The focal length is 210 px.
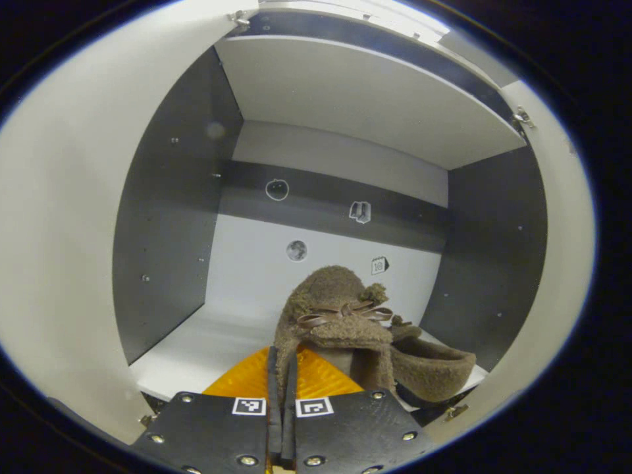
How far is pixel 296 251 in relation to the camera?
1.163 ft

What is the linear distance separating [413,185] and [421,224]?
8.9cm

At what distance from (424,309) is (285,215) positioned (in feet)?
1.309

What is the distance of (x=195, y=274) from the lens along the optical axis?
28.5 centimetres

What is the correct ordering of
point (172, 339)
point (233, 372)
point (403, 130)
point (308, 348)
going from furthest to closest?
point (403, 130), point (172, 339), point (308, 348), point (233, 372)

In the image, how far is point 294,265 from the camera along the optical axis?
35.4 centimetres

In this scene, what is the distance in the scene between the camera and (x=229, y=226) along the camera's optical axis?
334 millimetres

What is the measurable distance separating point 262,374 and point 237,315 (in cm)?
28.5

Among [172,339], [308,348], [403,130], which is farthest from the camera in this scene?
[403,130]

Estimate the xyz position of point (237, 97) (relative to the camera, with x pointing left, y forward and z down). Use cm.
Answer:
(12.2, 27.2, -27.7)

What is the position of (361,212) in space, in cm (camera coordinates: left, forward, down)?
(-8.3, 37.4, -5.0)

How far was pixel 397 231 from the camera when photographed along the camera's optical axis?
39.0 cm

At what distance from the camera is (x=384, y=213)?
0.383 meters

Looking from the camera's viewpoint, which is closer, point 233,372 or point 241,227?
point 233,372

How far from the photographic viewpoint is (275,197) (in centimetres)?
34.5

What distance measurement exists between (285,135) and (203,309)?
395 millimetres

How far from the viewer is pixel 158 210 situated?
16.7cm

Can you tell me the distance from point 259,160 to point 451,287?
49.9 centimetres

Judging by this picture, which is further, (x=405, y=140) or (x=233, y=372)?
(x=405, y=140)

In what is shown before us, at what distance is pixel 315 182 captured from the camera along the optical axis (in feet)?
1.170

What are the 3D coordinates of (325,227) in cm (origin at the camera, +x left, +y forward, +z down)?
(-1.7, 36.3, -1.9)

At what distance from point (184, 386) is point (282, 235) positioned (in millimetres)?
294

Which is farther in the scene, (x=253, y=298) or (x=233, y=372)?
(x=253, y=298)
